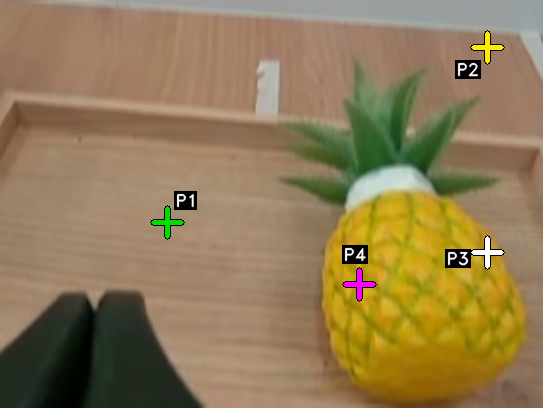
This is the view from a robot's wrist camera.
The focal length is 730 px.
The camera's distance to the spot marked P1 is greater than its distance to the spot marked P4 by 7.7 centimetres.
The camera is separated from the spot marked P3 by 23.0 centimetres.
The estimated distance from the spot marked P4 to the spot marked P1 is 10.6 centimetres.
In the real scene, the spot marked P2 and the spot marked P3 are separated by 26.5 centimetres, point to point.
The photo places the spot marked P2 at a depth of 46.0 centimetres.
